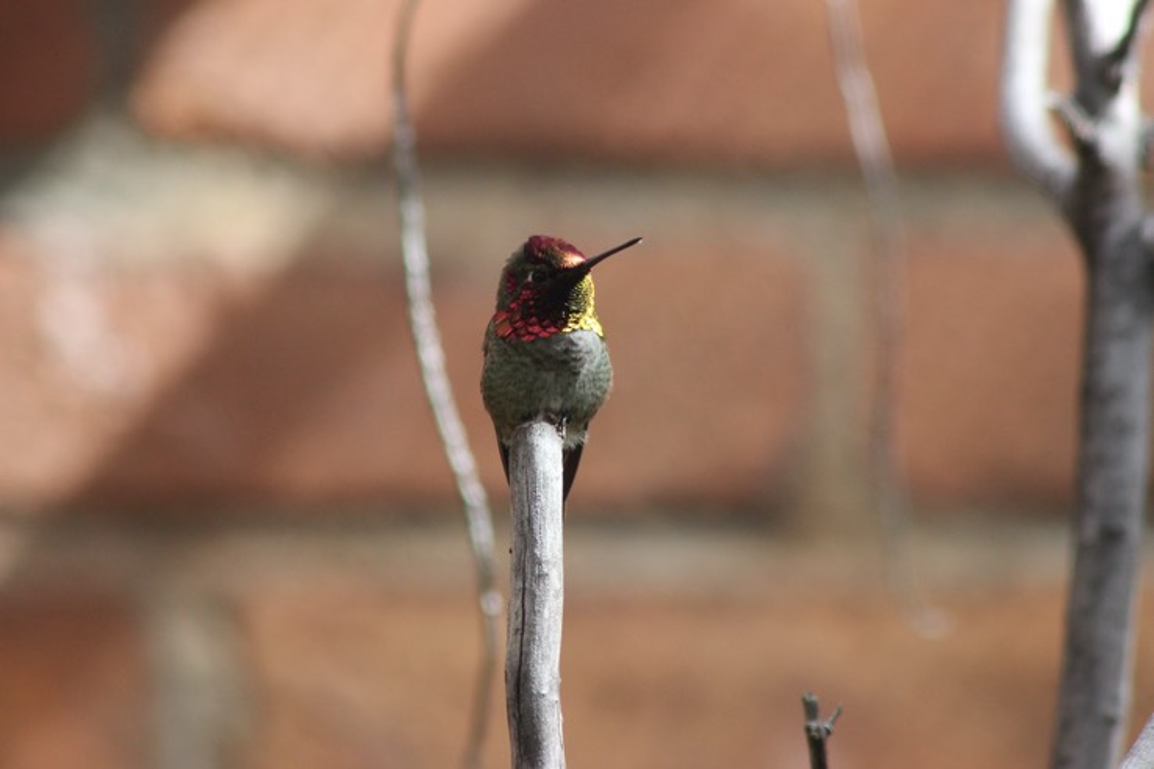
To grasp the bird perched on branch, the gripper must open about 0.034 m.
The estimated depth of the bird perched on branch from the camera is 0.637 m.
